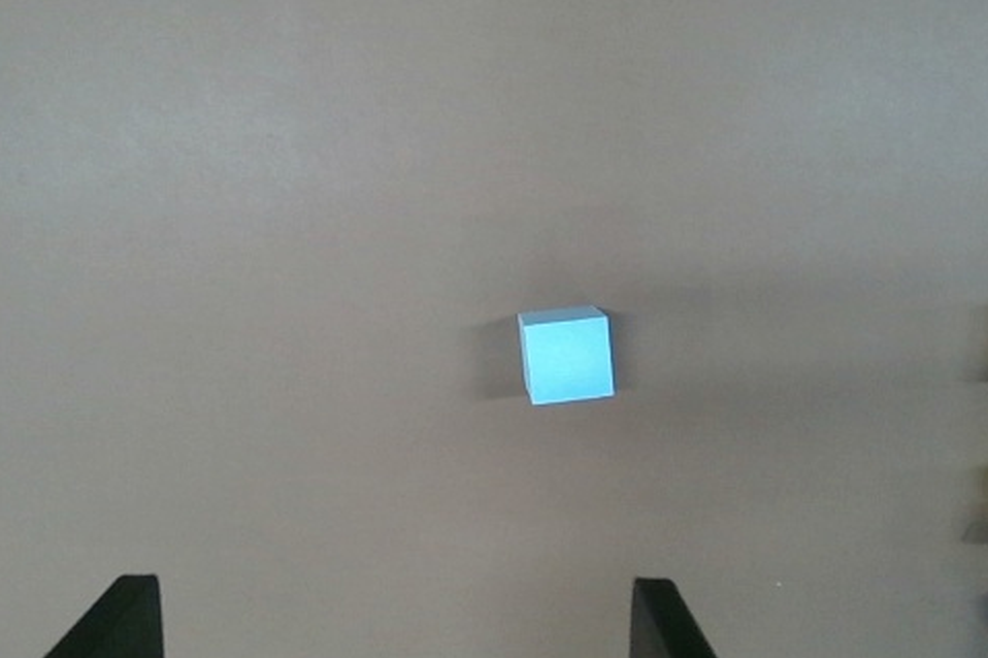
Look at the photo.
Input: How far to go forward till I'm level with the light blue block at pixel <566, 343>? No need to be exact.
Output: 42 cm
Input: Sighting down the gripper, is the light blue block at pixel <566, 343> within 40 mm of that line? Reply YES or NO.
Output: NO
